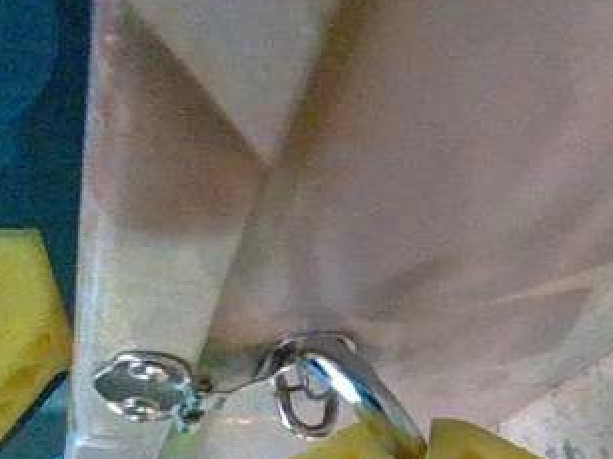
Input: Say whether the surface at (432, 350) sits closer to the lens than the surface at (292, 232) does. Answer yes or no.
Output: no
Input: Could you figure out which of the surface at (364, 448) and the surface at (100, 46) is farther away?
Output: surface at (364, 448)
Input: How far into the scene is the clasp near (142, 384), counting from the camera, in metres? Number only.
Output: 0.097
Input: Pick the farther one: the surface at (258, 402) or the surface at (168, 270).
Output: surface at (258, 402)
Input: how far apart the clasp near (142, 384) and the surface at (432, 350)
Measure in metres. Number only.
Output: 0.041
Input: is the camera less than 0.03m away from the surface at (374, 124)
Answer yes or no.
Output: no
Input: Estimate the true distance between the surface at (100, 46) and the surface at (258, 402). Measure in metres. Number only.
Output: 0.083
